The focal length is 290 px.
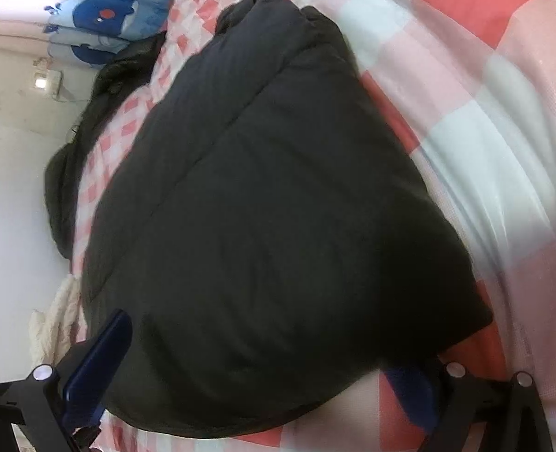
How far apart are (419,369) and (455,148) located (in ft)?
0.254

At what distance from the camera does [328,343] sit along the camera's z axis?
0.088m

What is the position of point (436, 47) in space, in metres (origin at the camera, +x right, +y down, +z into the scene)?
(0.074, -0.080, 0.097)

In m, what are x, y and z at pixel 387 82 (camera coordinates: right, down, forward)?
(0.052, -0.066, 0.114)

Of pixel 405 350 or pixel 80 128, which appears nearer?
pixel 405 350

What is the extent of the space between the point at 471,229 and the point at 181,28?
70.6 cm

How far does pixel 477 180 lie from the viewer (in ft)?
0.271

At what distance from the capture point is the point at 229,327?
4.30 inches

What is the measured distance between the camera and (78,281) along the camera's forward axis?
0.589 meters

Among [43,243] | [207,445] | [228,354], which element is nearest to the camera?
[228,354]

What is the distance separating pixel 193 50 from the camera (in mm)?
464

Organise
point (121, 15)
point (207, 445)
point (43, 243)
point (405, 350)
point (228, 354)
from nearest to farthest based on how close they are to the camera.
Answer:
point (405, 350) → point (228, 354) → point (207, 445) → point (121, 15) → point (43, 243)

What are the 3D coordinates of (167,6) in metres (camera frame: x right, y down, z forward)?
(-0.334, -0.725, 0.680)

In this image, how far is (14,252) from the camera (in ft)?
2.211

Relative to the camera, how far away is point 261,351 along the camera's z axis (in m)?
0.100

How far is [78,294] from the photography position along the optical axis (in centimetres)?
56.7

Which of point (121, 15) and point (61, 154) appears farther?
point (61, 154)

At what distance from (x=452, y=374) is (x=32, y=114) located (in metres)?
1.495

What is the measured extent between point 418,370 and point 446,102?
99 mm

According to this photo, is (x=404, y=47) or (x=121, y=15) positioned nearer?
(x=404, y=47)

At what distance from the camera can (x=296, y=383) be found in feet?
0.312

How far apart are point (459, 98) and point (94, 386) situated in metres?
0.172

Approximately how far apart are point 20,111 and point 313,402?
1.482m
